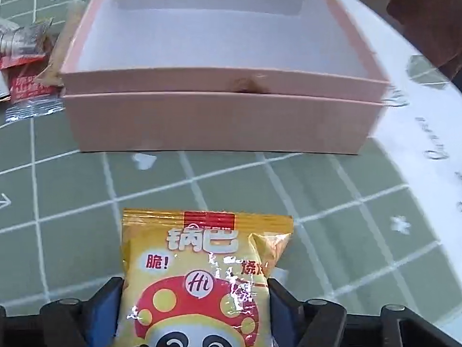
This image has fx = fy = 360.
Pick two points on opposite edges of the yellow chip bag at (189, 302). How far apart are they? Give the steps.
Actual span: about 5.1 cm
Endpoints: (121, 296), (269, 310)
Span in the image = sqrt((269 - 121)^2 + (310 - 296)^2) = 149 px
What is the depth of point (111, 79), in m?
0.187
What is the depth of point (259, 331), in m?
0.110
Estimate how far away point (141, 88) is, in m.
0.193
